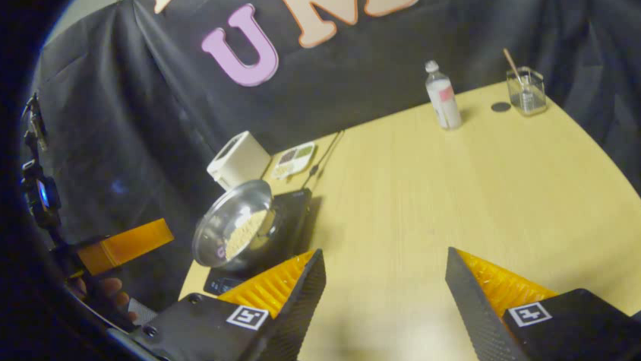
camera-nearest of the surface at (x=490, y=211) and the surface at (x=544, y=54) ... the surface at (x=490, y=211)
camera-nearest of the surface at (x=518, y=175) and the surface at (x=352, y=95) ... the surface at (x=518, y=175)
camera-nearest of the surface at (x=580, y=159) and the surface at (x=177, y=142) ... the surface at (x=580, y=159)
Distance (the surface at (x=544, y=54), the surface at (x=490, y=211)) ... 25 inches
